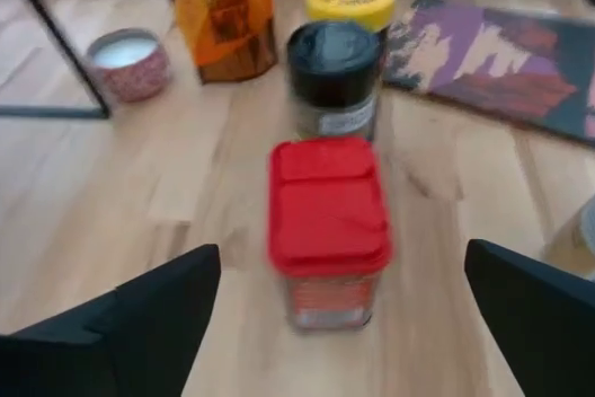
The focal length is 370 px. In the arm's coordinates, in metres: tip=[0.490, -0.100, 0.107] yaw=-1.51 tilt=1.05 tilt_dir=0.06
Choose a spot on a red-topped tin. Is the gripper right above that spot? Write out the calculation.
Red-topped tin: pixel (329, 244)
Spot straight below the gripper: (334, 360)
Gap right in the image ≈ -0.004 m
Gap up in the image ≈ 0.016 m
Image right, in the arm's axes = (cos(yaw), sin(yaw)) = (cos(-1.51), sin(-1.51)) = (0.061, -0.998)
Image up, in the arm's axes = (-sin(yaw), cos(yaw)) = (0.998, 0.061)
Move = gap right × image right + gap up × image up = -0.004 × (0.061, -0.998) + 0.016 × (0.998, 0.061) = (0.016, 0.005) m
New position = tip + move = (0.490, -0.100) + (0.016, 0.005) = (0.506, -0.095) m
Distance to move = √(0.016² + 0.005²) = 0.017 m
Lined up (within 0.02 m)? 0.017 < 0.02, so yes
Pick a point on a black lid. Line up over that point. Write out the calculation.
Black lid: pixel (332, 47)
Spot straight below the gripper: (334, 360)
Gap right in the image ≈ -0.001 m
Gap up in the image ≈ 0.103 m
Image right, in the arm's axes = (cos(yaw), sin(yaw)) = (cos(-1.51), sin(-1.51)) = (0.061, -0.998)
Image up, in the arm's axes = (-sin(yaw), cos(yaw)) = (0.998, 0.061)
Move = gap right × image right + gap up × image up = -0.001 × (0.061, -0.998) + 0.103 × (0.998, 0.061) = (0.103, 0.007) m
New position = tip + move = (0.490, -0.100) + (0.103, 0.007) = (0.593, -0.093) m
Distance to move = √(0.103² + 0.007²) = 0.103 m
Lined up already (within 0.02 m)? 0.103 ≥ 0.02, so no
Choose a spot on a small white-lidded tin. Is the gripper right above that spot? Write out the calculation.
Small white-lidded tin: pixel (126, 54)
Spot straight below the gripper: (334, 360)
Gap right in the image ≈ -0.163 m
Gap up in the image ≈ 0.224 m
Image right, in the arm's axes = (cos(yaw), sin(yaw)) = (cos(-1.51), sin(-1.51)) = (0.061, -0.998)
Image up, in the arm's axes = (-sin(yaw), cos(yaw)) = (0.998, 0.061)
Move = gap right × image right + gap up × image up = -0.163 × (0.061, -0.998) + 0.224 × (0.998, 0.061) = (0.214, 0.176) m
New position = tip + move = (0.490, -0.100) + (0.214, 0.176) = (0.704, 0.076) m
Distance to move = √(0.214² + 0.176²) = 0.277 m
Lined up (within 0.02 m)? 0.277 ≥ 0.02, so no
